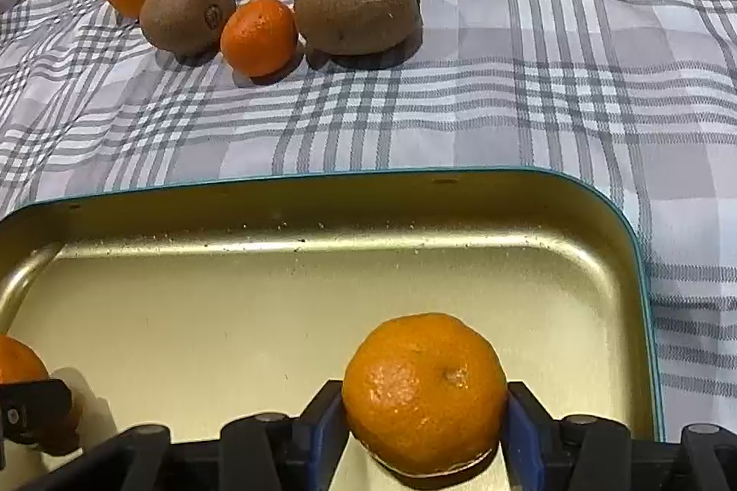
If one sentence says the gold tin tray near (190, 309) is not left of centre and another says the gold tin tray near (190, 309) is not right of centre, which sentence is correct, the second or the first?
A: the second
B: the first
A
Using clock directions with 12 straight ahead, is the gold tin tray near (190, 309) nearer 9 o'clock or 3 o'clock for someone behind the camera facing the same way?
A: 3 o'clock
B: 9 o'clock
B
